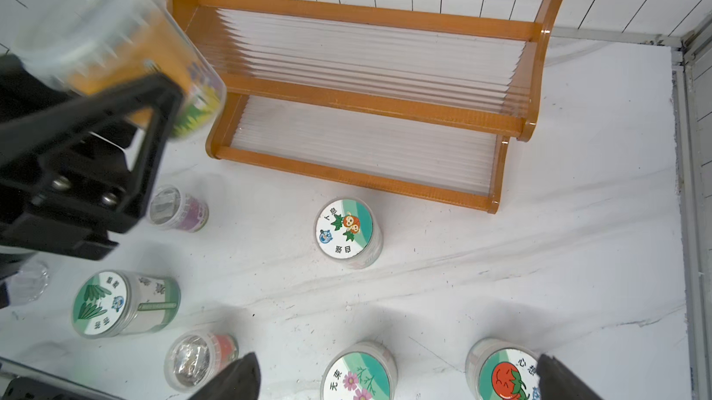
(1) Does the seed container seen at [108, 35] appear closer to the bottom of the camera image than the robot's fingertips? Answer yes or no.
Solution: no
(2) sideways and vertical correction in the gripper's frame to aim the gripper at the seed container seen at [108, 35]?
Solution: 13.9 cm to the left and 9.5 cm up
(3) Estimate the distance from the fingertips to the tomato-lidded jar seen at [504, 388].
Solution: about 28.2 cm
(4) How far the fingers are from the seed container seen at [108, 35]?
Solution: about 19.4 cm
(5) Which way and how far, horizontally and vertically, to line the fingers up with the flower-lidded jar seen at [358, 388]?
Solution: 4.3 cm to the left and 22.5 cm down
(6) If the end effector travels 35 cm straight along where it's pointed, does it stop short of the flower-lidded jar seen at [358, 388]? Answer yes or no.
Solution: no
